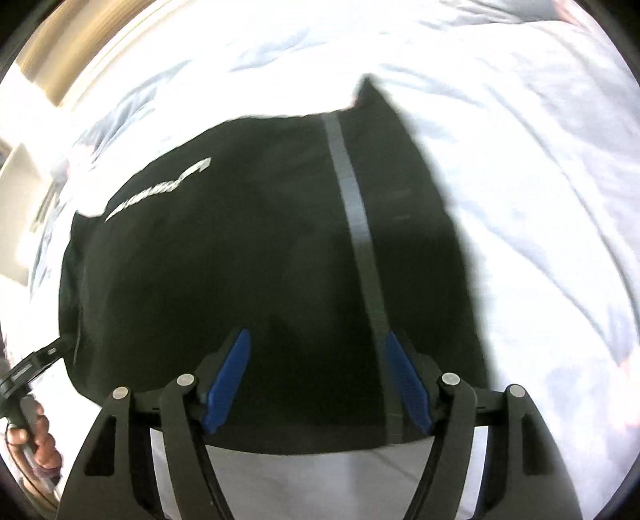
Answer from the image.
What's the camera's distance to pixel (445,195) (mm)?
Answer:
About 215 mm
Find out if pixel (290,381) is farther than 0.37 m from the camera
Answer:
No
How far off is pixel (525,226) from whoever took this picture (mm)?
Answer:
About 181 mm
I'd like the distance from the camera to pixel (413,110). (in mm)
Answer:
About 251 mm
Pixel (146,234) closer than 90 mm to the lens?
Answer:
No
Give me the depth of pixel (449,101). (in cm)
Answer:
About 23.7 cm
